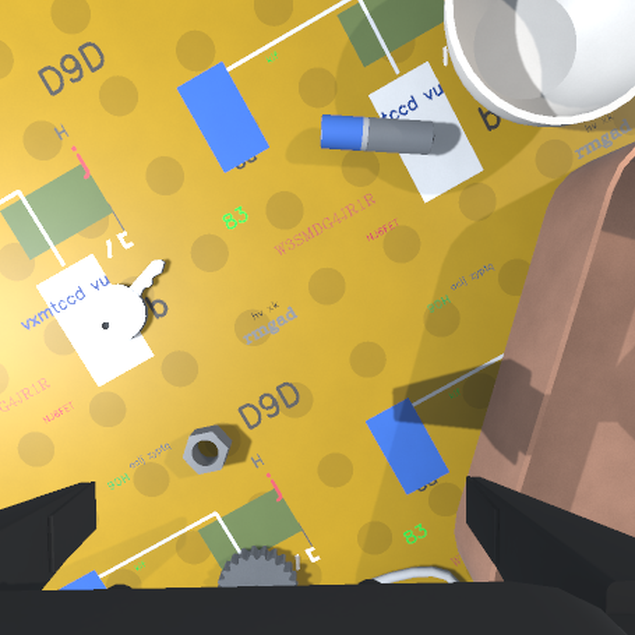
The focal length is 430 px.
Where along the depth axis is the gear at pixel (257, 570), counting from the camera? Around 21.2 cm.
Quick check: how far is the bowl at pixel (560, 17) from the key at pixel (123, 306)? Straight line: 24.2 cm.
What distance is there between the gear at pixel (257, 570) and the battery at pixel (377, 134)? Roughly 21.5 cm in a straight line.
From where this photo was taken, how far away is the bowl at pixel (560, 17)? 19.2 cm from the camera.
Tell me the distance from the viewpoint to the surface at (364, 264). About 20.6 cm from the camera.
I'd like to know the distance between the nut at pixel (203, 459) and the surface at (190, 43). 19.6 cm
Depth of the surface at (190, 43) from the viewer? Estimated at 19.8 cm.
